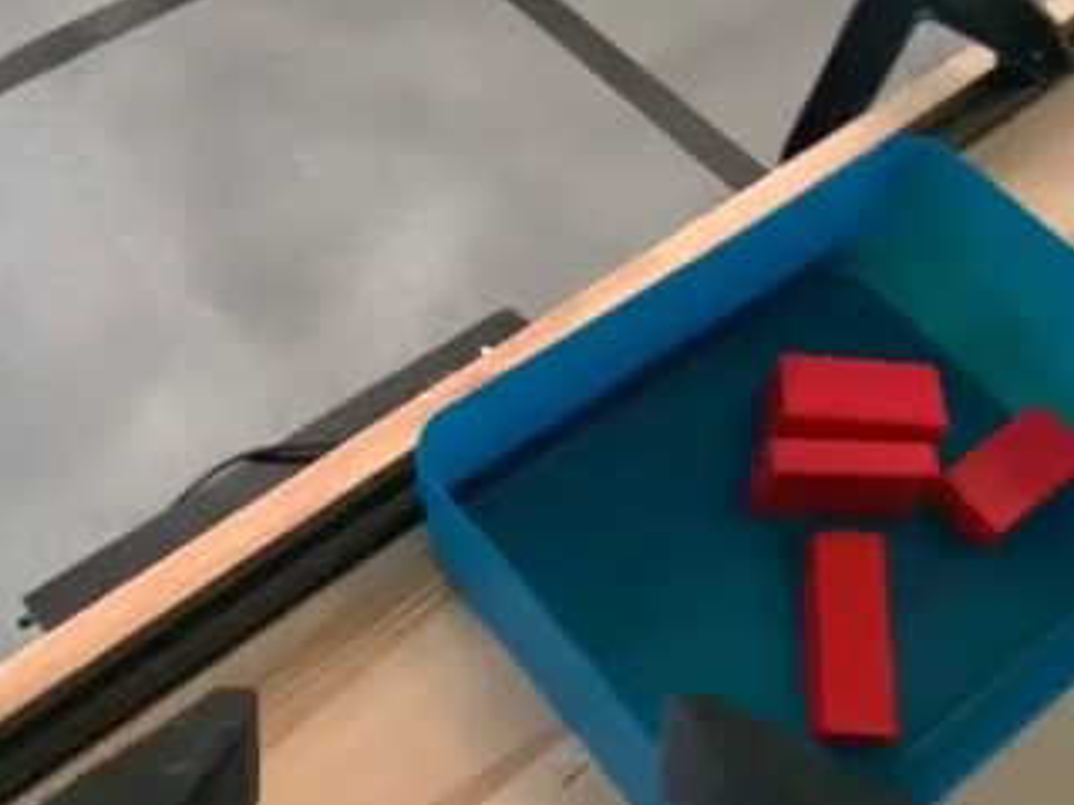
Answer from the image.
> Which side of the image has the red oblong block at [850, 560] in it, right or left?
Right.
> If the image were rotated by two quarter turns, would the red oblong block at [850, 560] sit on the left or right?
Left.
